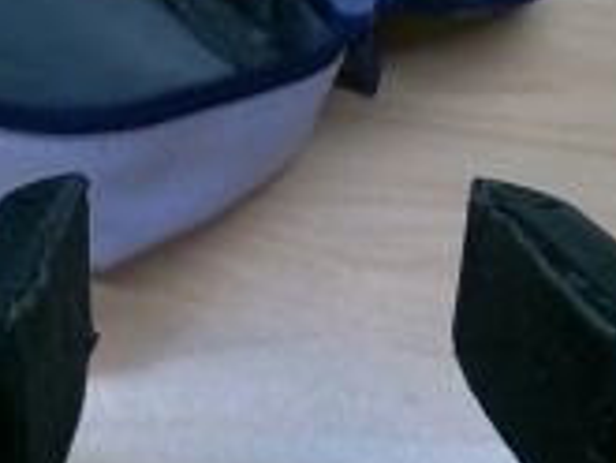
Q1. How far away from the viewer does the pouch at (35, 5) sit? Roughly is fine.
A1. approximately 9 inches

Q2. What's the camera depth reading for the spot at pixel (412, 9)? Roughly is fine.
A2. approximately 9 inches

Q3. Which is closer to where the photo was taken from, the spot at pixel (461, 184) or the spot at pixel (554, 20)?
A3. the spot at pixel (461, 184)

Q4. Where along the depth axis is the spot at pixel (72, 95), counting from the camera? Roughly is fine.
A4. approximately 8 inches

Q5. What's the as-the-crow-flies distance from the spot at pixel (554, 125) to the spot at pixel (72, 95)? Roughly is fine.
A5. approximately 5 inches

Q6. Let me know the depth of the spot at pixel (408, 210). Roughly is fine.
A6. approximately 8 inches

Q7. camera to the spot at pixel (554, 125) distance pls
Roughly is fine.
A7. approximately 9 inches

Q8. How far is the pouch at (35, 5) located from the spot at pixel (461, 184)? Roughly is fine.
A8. approximately 5 inches

